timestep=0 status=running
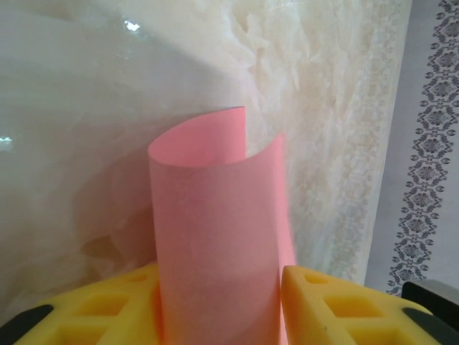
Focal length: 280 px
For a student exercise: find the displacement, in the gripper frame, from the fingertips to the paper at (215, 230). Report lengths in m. 0.003 m to the left, 0.029 m up and 0.012 m back, relative to the hand.
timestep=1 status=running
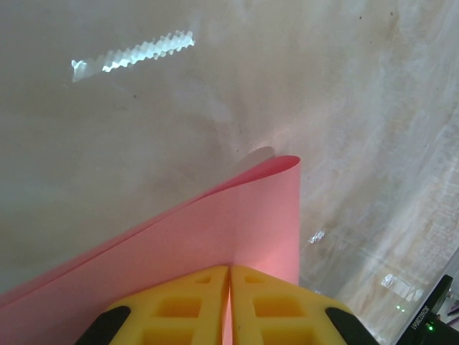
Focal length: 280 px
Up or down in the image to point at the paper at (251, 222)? Up, in its own frame.
